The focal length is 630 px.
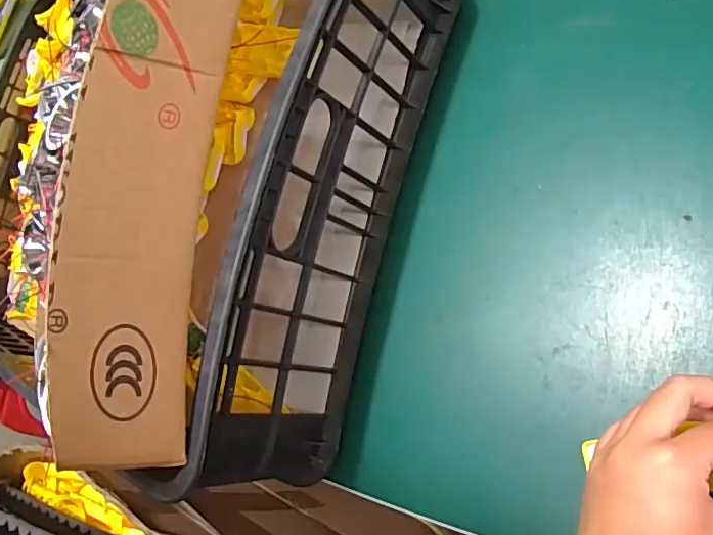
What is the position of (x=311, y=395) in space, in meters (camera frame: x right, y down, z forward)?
(-0.034, 0.089, 0.442)

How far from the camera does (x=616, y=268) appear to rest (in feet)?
1.14

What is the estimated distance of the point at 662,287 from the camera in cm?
32.8

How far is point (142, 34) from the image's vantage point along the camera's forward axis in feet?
0.95

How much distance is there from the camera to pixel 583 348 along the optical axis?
1.142 ft

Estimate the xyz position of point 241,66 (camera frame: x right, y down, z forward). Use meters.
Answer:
(-0.106, -0.165, 0.505)

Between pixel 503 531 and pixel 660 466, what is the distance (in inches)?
5.91

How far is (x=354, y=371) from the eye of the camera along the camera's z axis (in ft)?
1.42

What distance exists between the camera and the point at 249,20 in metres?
0.51

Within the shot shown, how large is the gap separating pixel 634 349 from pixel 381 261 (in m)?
0.18

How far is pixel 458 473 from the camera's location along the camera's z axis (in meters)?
0.37

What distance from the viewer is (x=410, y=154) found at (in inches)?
17.48

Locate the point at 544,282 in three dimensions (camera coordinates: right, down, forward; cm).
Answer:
(11.5, 0.9, 37.1)

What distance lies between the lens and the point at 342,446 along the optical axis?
16.78 inches

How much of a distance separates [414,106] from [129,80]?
0.723 ft
